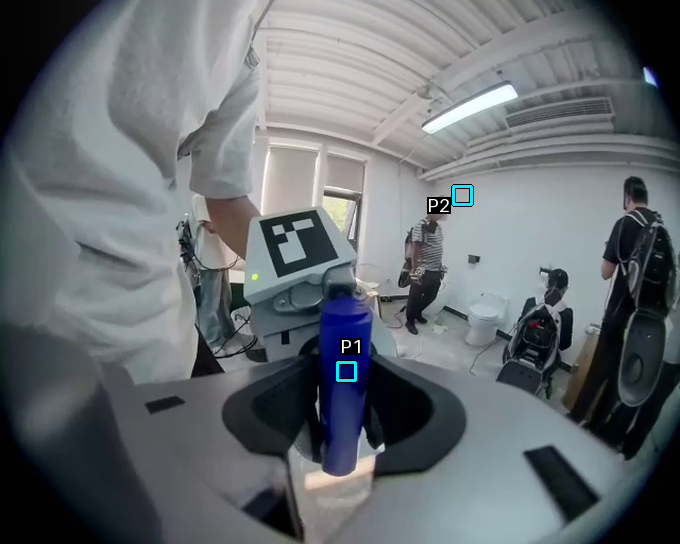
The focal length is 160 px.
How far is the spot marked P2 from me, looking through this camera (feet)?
7.5 ft.
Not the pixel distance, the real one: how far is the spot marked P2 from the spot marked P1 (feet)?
11.1 ft.
